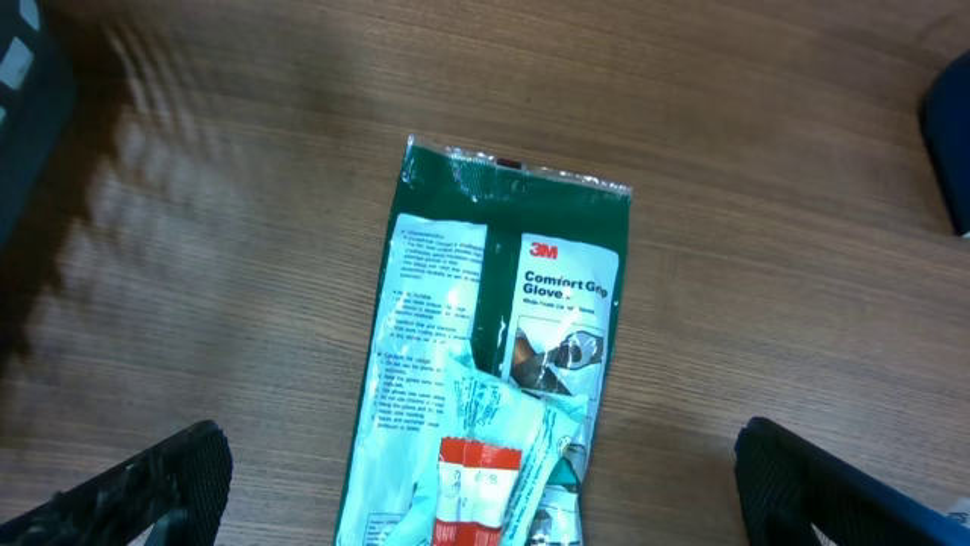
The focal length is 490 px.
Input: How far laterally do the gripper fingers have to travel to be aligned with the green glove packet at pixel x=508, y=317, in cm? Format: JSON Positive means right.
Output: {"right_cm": 1.2}
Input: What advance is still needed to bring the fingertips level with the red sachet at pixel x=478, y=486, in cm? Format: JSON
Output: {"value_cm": 6.9}
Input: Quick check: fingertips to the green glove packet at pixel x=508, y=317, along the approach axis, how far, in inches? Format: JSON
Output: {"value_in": 6.3}
